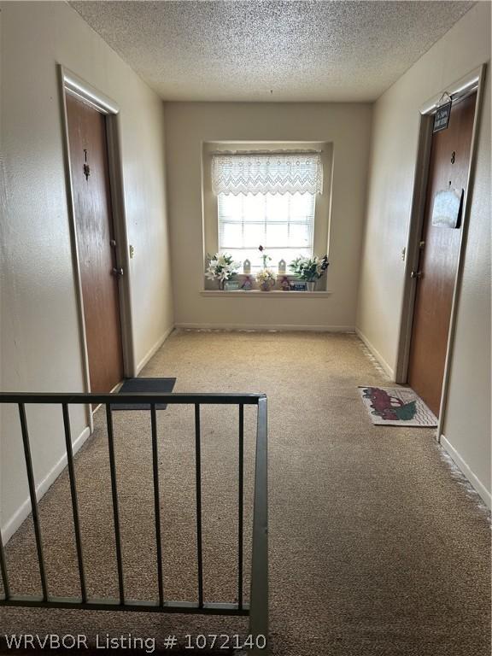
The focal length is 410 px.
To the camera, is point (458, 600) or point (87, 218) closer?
point (458, 600)

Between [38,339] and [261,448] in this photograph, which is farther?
[38,339]

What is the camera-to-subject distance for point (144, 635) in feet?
4.61

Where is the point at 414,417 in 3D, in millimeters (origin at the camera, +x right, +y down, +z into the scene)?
(1198, 634, 2920)

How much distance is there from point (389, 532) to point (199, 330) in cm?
365

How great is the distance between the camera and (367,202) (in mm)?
4633

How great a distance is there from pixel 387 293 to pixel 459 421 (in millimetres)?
1742

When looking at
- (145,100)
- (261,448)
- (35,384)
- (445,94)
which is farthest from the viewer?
(145,100)

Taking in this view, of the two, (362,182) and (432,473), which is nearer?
(432,473)

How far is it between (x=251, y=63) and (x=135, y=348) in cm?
254

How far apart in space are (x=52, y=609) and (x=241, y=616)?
69 centimetres

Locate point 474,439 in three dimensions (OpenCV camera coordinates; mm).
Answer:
(1215, 593, 2186)

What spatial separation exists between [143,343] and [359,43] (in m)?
2.98

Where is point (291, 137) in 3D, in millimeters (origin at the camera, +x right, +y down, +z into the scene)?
(514, -2136, 4621)

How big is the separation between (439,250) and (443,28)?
1368 mm

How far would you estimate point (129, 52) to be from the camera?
3.04 metres

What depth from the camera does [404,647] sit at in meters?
1.36

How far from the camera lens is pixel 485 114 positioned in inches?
85.4

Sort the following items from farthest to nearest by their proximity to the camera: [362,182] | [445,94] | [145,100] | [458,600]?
[362,182] → [145,100] → [445,94] → [458,600]

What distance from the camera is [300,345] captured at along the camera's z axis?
457cm

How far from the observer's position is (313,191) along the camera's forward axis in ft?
16.2

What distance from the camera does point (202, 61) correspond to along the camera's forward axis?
3223 mm

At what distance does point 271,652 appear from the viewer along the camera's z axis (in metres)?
1.35
